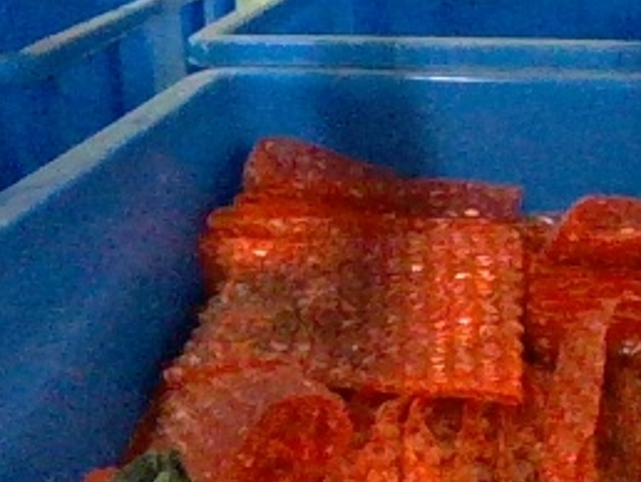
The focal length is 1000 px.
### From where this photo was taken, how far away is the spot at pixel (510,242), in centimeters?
44.3 centimeters

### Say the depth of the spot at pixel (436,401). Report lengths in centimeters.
37.0 centimeters

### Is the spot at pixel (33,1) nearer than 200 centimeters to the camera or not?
Yes

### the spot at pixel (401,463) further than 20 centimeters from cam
Yes

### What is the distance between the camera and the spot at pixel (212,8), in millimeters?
903 millimeters

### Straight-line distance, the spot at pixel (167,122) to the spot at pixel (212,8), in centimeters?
47.3 centimeters

